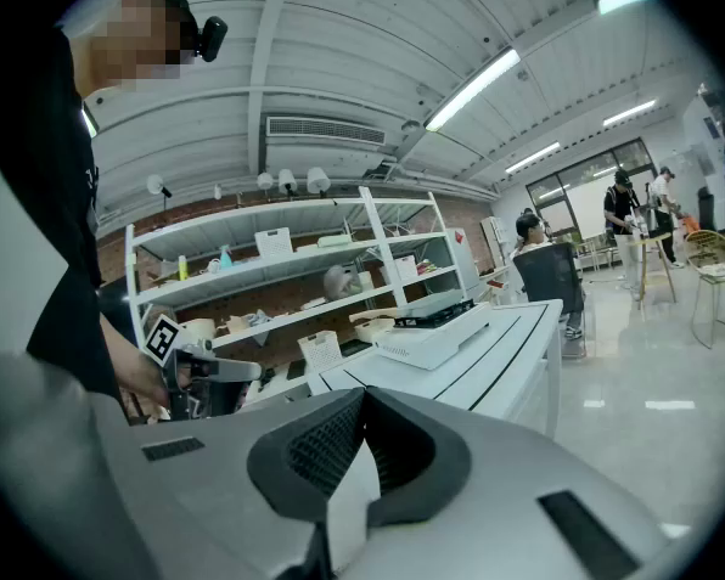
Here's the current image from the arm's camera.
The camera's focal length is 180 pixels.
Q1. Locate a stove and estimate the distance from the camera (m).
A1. (445,331), 0.43 metres

